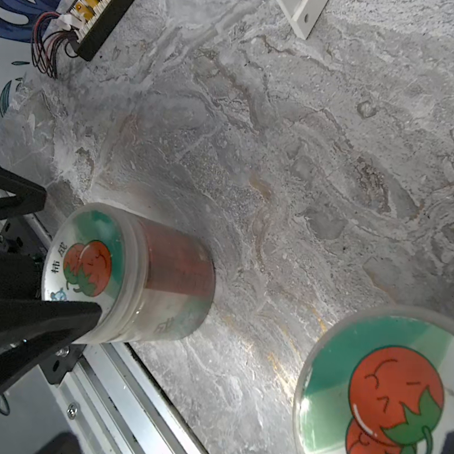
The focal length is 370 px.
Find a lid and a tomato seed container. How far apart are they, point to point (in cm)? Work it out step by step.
Lid: at (398, 383), depth ≈ 13.7 cm
Tomato seed container: at (124, 262), depth ≈ 21.4 cm
Difference across the image ≈ 13.5 cm
Depth difference = 21.4 − 13.7 = 7.7 cm
Total distance = √(difference across the image² + depth difference²) = √(13.5² + 7.7²) = 15.5 cm
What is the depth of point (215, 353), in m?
0.276
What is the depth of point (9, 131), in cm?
48.5
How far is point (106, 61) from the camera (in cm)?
41.1
